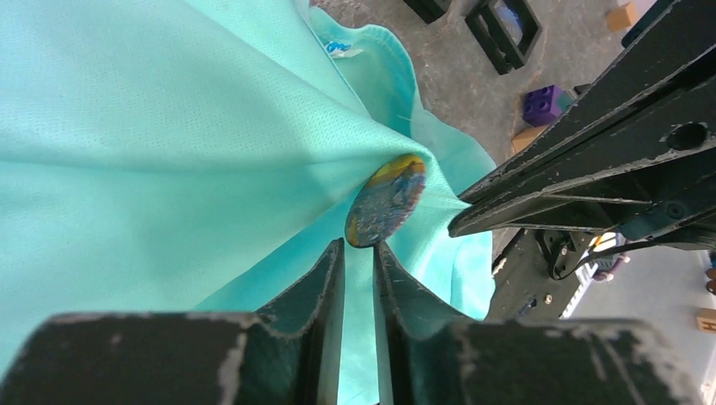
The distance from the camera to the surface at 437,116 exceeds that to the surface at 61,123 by 17.5 cm.
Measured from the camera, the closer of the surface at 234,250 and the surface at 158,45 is the surface at 158,45.
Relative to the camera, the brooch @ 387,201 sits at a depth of 14.1 cm.
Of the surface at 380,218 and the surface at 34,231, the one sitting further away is the surface at 34,231.
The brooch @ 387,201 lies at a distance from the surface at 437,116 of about 20.6 cm.
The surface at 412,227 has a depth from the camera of 14.8 cm.
